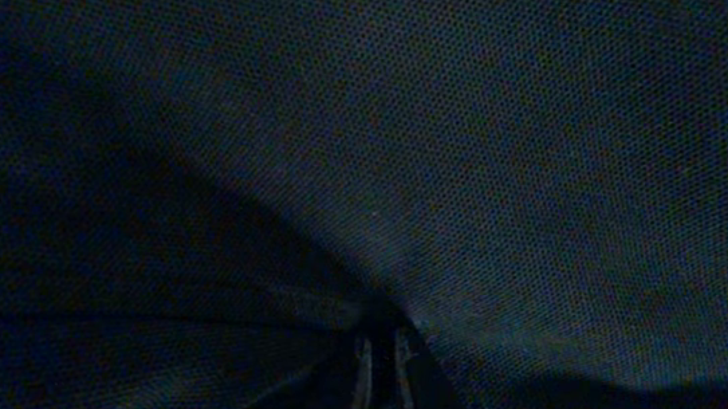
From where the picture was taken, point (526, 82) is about 0.076 meters away.
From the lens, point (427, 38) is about 0.075 meters away.
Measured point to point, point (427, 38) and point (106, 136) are 0.068 meters apart.
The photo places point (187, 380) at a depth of 0.091 meters.
